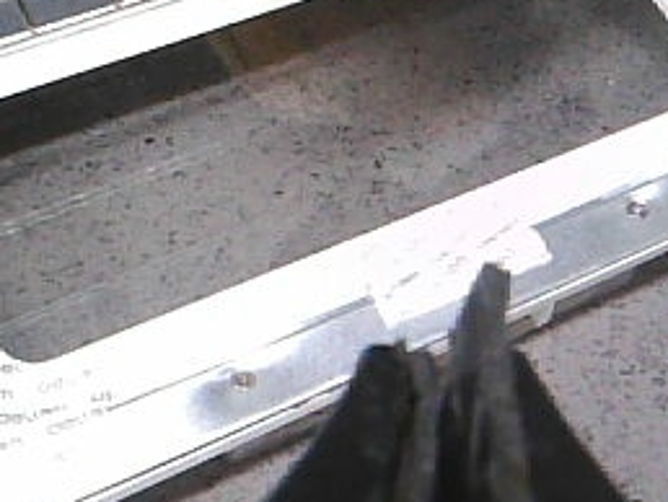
Q: How far back from the lens is the surface at column 645, row 195? No need to be exact.
A: About 14 inches
Q: Estimate depth: the surface at column 27, row 386. No need to be exact.
A: About 13 inches
Q: Report the depth value at the surface at column 122, row 345. No need to be exact.
A: About 13 inches
